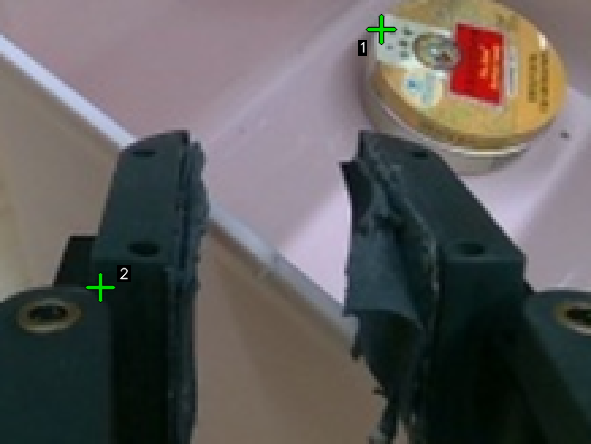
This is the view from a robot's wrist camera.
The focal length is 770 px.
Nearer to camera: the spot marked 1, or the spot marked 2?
Should be the spot marked 2.
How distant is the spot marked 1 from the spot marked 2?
Roughly 22.3 centimetres.
